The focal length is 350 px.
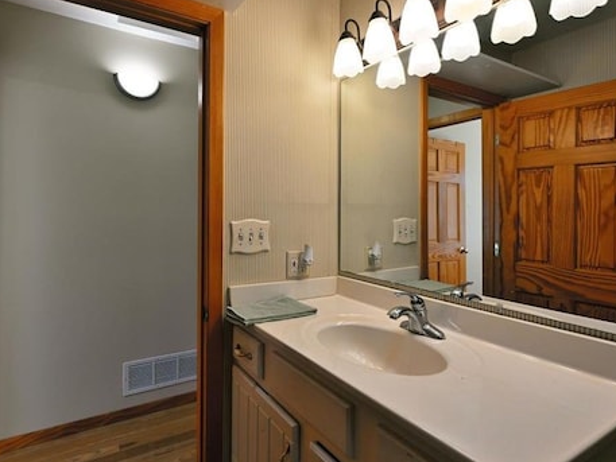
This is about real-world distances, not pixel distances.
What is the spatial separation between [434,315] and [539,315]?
1.01 feet

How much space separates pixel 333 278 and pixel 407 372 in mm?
581

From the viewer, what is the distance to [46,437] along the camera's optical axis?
1.80 metres

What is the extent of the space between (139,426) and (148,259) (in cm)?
93

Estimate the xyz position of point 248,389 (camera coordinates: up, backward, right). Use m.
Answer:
(-0.55, -1.24, -0.21)

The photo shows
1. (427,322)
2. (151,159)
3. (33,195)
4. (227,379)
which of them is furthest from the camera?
(151,159)

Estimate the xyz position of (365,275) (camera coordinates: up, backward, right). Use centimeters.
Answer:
(-18, -151, 24)

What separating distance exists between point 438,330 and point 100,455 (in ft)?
5.74

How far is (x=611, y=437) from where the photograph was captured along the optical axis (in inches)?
25.7

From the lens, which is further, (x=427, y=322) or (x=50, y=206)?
(x=50, y=206)

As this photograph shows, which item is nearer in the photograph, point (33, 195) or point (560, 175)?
point (560, 175)

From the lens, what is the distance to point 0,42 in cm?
159

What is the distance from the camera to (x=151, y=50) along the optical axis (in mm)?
2005

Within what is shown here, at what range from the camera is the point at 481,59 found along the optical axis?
110cm

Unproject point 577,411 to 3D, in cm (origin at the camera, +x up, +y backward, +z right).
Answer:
(-34, -71, 50)

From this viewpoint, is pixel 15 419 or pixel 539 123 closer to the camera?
pixel 539 123

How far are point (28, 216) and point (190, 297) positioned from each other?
3.20 ft

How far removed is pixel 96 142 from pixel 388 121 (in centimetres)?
157

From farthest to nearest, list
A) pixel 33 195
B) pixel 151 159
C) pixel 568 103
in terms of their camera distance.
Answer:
1. pixel 151 159
2. pixel 33 195
3. pixel 568 103

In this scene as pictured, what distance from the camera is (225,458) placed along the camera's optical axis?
1.39 metres

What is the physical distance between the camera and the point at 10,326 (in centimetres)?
169

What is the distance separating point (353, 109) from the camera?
1.55m

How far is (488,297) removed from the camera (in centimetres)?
112
